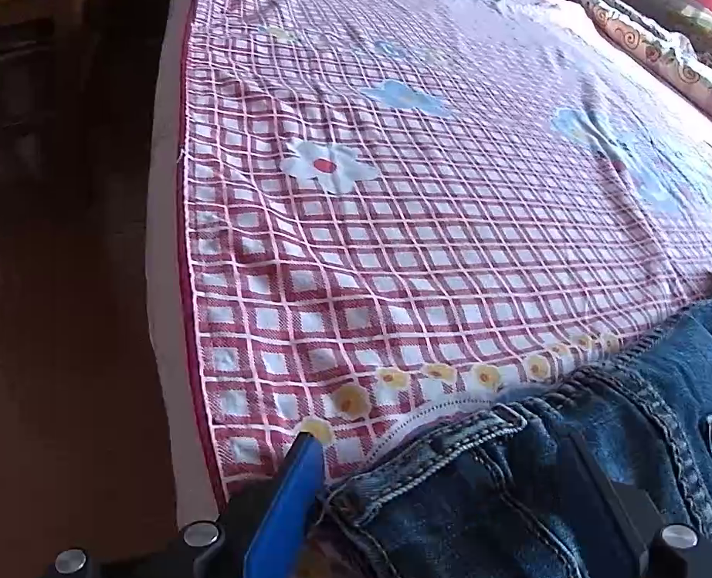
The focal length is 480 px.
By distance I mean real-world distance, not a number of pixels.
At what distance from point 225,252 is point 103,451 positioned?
54.4cm

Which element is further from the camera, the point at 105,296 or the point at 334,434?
the point at 105,296

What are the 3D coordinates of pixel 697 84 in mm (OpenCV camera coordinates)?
(705, -469, 761)

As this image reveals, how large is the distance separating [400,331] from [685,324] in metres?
0.131

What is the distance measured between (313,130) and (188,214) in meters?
0.089

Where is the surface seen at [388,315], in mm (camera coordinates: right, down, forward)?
(10, 8, 153)

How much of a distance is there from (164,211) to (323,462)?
10.7 centimetres

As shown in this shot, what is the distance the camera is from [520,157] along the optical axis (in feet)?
0.879

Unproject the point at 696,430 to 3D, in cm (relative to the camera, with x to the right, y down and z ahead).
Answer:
(10.9, 4.5, 12.0)

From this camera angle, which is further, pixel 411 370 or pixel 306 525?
pixel 411 370

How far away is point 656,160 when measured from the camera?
0.377 m

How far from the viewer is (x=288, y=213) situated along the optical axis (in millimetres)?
175

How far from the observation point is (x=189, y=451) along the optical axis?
0.112m

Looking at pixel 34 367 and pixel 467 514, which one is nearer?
pixel 467 514

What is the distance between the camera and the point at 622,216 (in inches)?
10.21

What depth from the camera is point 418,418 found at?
13.1 cm

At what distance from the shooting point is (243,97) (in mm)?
221

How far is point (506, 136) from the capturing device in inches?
11.10

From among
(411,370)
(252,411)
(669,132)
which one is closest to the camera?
(252,411)

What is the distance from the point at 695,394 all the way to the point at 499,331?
2.99 inches

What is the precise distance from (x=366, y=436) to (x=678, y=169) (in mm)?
442

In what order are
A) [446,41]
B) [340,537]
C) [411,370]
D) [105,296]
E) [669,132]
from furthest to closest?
[105,296]
[669,132]
[446,41]
[411,370]
[340,537]

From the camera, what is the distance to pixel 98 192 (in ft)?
2.714
